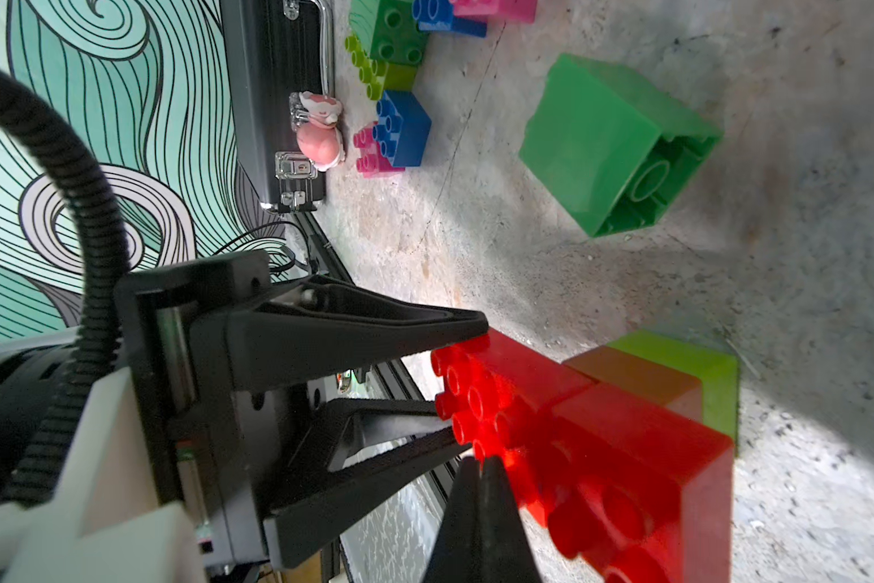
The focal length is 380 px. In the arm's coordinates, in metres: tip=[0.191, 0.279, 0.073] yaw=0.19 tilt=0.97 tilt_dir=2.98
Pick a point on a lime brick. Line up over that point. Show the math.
Lime brick: at (709, 365)
Going straight down, the gripper lands at: (638, 390)
Gap right in the image ≈ 0.026 m
Gap up in the image ≈ 0.022 m
Image right, in the arm's axes = (cos(yaw), sin(yaw)) = (cos(0.19), sin(0.19)) = (0.982, 0.189)
Image up, in the arm's axes = (-sin(yaw), cos(yaw)) = (-0.189, 0.982)
Move = gap right · image right + gap up · image up = 0.026 · (0.982, 0.189) + 0.022 · (-0.189, 0.982) = (0.021, 0.027) m
Goal = tip + move = (0.191, 0.279) + (0.021, 0.027) = (0.212, 0.306) m
Distance to move = √(0.021² + 0.027²) = 0.034 m
Lined up already (within 0.02 m)? 0.034 ≥ 0.02, so no
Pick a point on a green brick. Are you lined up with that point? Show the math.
Green brick: at (615, 146)
Going straight down, the gripper lands at: (638, 390)
Gap right in the image ≈ 0.008 m (measured parallel to the ground, though from here the point appears left of the landing spot)
Gap up in the image ≈ 0.076 m
Image right, in the arm's axes = (cos(yaw), sin(yaw)) = (cos(0.19), sin(0.19)) = (0.982, 0.189)
Image up, in the arm's axes = (-sin(yaw), cos(yaw)) = (-0.189, 0.982)
Move = gap right · image right + gap up · image up = 0.008 · (0.982, 0.189) + 0.076 · (-0.189, 0.982) = (-0.007, 0.076) m
Goal = tip + move = (0.191, 0.279) + (-0.007, 0.076) = (0.184, 0.355) m
Distance to move = √((-0.007)² + 0.076²) = 0.076 m
Lined up (within 0.02 m)? 0.076 ≥ 0.02, so no
